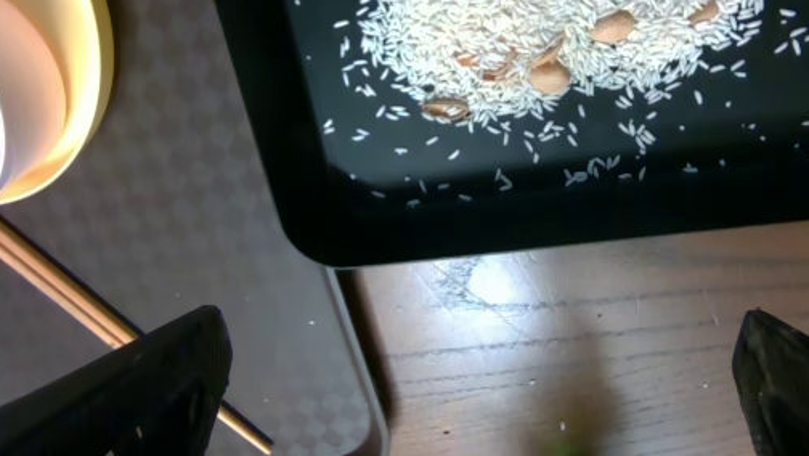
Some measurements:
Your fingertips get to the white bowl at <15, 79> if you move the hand 19.6 centimeters to the left, 1.3 centimeters up and 14.1 centimeters forward.
